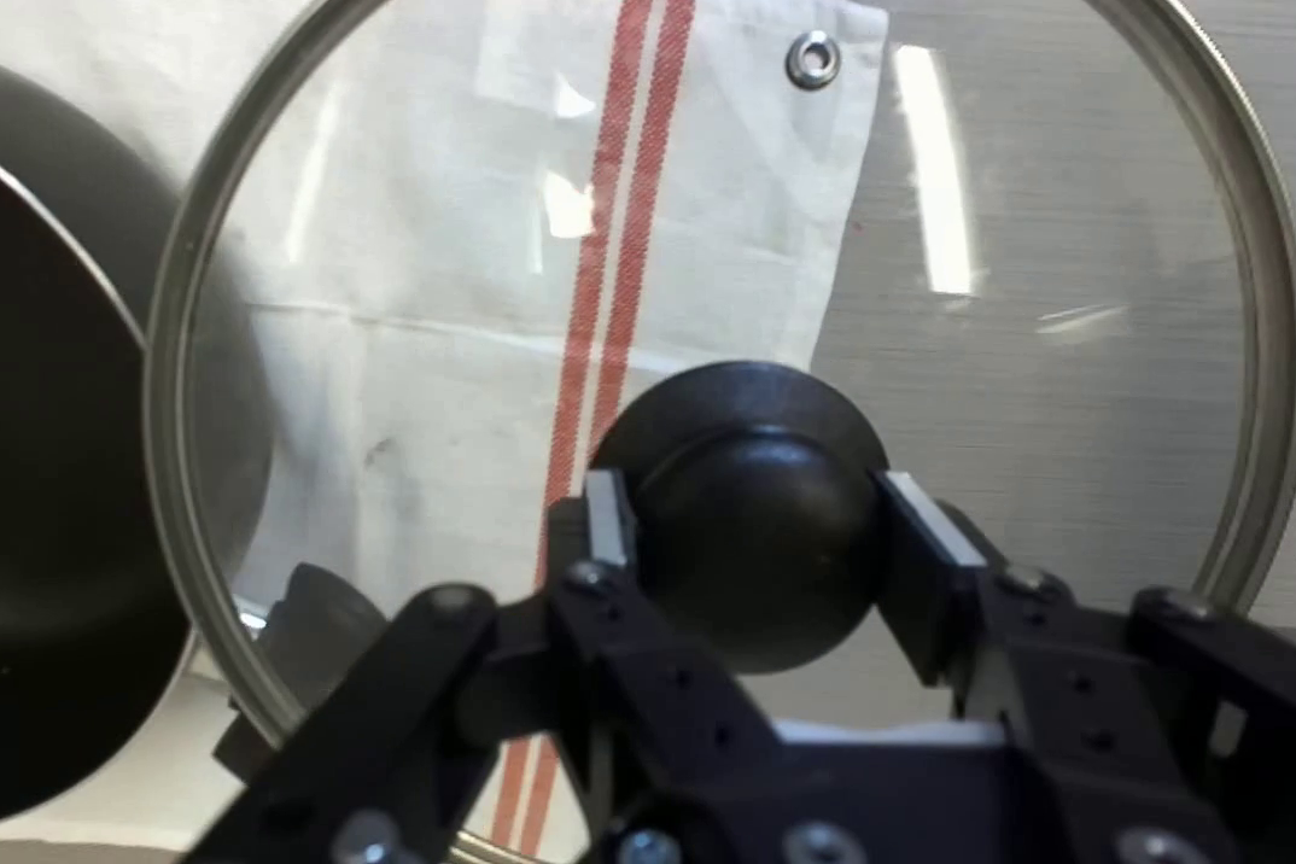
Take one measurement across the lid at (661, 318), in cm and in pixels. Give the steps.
Actual span ≈ 24.7 cm
Opposite edges: (147, 389), (1292, 231)
Apparent span = √((1292 − 147)² + (389 − 231)²) = 1156 px
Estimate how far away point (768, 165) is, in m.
0.313
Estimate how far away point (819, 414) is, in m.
0.166
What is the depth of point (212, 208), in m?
0.192
